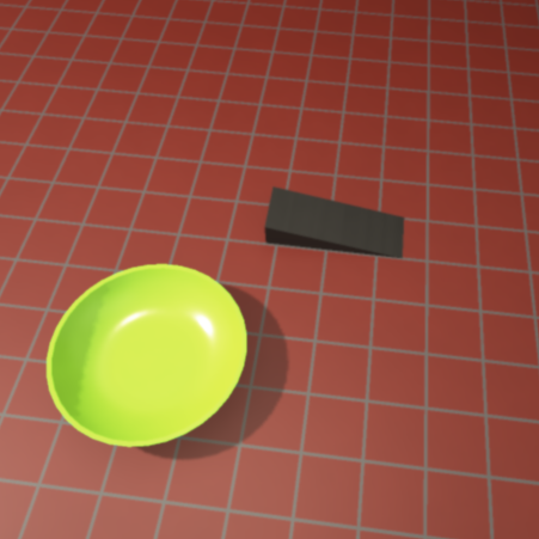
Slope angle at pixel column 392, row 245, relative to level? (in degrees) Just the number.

11

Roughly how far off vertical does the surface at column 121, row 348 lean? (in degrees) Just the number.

90

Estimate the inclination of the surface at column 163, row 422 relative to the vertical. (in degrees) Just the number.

55

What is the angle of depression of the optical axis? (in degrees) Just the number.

57

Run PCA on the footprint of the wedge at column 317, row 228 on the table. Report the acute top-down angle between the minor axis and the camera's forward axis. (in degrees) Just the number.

9

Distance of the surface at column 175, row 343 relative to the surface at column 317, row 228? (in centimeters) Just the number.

15.1

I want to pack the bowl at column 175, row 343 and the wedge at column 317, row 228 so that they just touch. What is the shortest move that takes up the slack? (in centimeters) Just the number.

6.6

